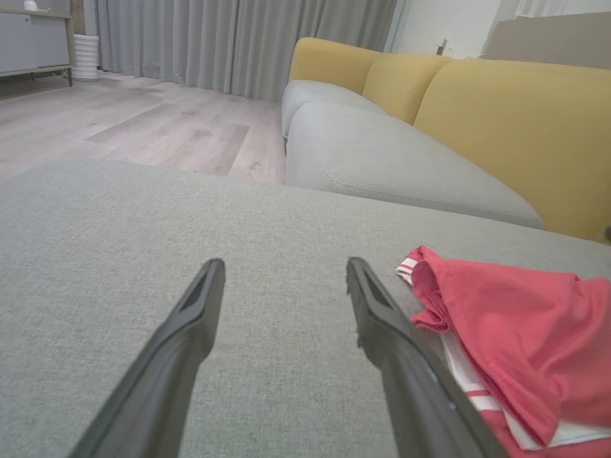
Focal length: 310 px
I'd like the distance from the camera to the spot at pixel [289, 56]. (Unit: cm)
329.2 cm
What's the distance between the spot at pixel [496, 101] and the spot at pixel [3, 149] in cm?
186.2 cm
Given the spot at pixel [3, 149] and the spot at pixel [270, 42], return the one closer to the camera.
The spot at pixel [3, 149]
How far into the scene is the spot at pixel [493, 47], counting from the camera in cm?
160.4 cm
